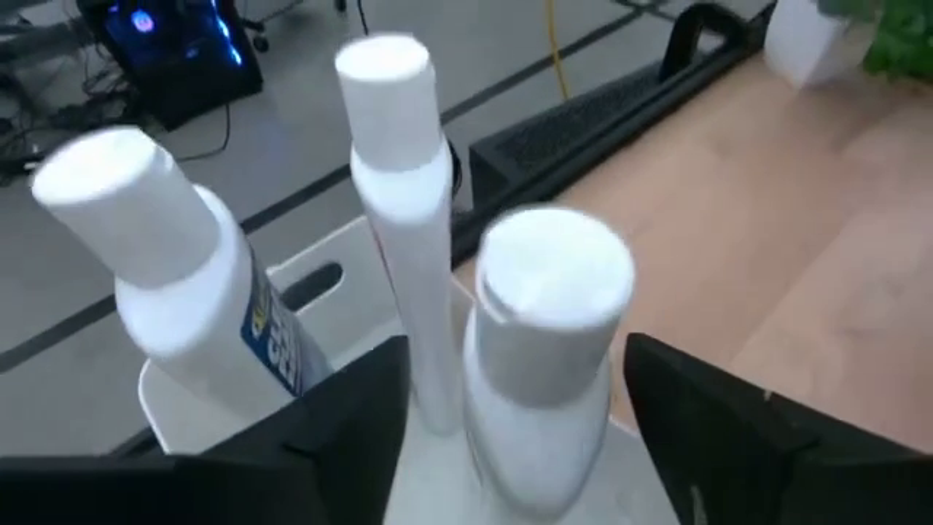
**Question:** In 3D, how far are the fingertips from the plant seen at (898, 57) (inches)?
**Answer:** about 16.6 in

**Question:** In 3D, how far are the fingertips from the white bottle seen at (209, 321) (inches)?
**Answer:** about 2.9 in

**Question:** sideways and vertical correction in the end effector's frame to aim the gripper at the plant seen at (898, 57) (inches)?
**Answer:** 11.9 in right, then 3.3 in up

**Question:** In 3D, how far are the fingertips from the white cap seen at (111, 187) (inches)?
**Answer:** about 3.7 in

